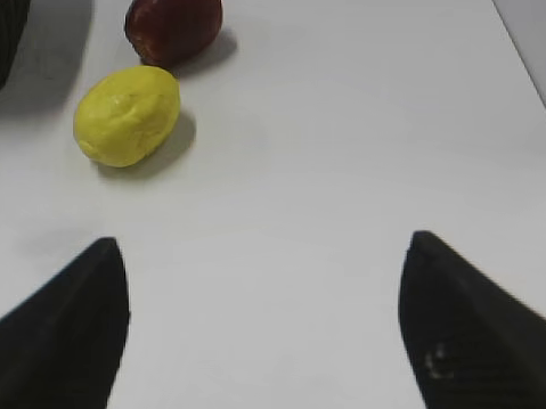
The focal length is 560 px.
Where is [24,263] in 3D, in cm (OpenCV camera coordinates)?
(-15.7, 3.7, 35.9)

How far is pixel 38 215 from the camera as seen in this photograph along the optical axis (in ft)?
1.244

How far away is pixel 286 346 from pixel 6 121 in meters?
0.269

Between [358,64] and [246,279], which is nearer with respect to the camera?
[246,279]

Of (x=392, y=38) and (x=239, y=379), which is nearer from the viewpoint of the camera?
(x=239, y=379)

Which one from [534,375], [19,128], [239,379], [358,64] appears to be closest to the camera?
[534,375]

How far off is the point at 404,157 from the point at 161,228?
0.187m

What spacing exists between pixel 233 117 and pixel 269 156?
0.049 meters

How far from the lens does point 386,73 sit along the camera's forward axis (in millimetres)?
473

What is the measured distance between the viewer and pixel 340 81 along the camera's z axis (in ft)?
1.528

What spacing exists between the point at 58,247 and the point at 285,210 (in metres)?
0.151

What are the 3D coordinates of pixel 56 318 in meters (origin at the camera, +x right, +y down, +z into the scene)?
(-0.033, 0.017, 0.086)

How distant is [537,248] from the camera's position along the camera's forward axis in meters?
0.384

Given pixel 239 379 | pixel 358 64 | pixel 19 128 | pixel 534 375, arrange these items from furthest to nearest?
1. pixel 358 64
2. pixel 19 128
3. pixel 239 379
4. pixel 534 375

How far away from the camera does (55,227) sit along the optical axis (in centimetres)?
37.5

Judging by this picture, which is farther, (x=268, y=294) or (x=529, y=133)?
(x=529, y=133)

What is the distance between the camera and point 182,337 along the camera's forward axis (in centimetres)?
33.9

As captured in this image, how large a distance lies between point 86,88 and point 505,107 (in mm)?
341

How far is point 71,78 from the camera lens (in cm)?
45.2

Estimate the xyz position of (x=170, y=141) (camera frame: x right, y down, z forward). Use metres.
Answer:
(-0.078, -0.048, 0.421)

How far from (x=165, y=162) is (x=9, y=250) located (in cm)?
11.7

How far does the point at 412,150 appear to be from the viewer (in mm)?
425

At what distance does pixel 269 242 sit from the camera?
1.236 ft
